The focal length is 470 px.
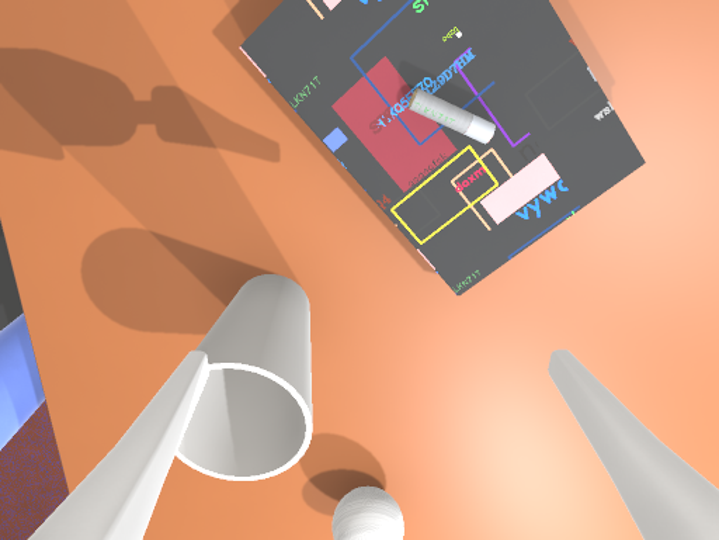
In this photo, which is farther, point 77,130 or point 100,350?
point 100,350

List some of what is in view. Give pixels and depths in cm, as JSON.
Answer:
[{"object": "book", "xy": [431, 162], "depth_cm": 24.9}, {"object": "ball", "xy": [368, 516], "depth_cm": 34.7}, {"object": "battery", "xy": [451, 116], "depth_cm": 22.9}, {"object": "cup", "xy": [250, 405], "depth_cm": 26.9}]

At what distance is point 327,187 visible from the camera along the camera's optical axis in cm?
28.3

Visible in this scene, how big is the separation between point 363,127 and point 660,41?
167 millimetres

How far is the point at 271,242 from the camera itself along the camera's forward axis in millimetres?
297

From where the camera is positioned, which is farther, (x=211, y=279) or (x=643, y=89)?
(x=211, y=279)

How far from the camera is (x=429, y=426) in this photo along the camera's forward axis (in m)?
0.364

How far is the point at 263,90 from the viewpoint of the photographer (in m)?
0.259

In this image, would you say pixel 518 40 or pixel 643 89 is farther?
pixel 643 89

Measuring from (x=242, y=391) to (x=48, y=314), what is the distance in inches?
6.05

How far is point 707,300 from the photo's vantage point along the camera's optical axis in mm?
318

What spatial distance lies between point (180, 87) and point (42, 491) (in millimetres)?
1997

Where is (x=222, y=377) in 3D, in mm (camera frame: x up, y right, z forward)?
(-63, -80, 274)

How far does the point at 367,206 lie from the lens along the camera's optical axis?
0.288 meters

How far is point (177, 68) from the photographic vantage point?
254mm

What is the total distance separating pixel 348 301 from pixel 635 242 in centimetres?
18.9

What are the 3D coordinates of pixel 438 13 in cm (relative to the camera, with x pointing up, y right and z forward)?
(12.0, 3.7, 22.0)

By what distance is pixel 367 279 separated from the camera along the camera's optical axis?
30.9 cm
